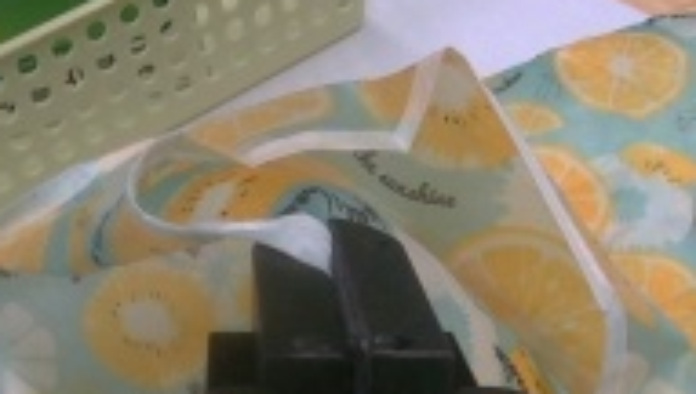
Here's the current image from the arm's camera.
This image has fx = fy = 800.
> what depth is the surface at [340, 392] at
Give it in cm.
Close to 8.3 cm.
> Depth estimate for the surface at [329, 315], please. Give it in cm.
Depth: 9.2 cm.
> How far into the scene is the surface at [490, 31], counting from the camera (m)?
The camera is 0.400 m from the surface at [490, 31].
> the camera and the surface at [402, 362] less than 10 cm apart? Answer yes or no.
Yes
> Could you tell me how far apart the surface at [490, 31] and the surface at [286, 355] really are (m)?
I'd say 0.341 m.
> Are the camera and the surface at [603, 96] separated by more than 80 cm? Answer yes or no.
No
